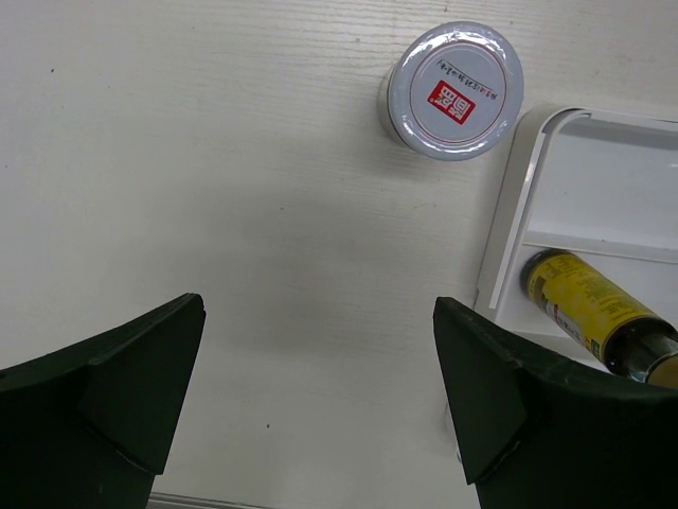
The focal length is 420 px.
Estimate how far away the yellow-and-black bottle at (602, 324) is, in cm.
23.1
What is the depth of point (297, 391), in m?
0.36
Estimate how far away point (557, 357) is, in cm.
9.0
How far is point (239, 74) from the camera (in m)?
0.28
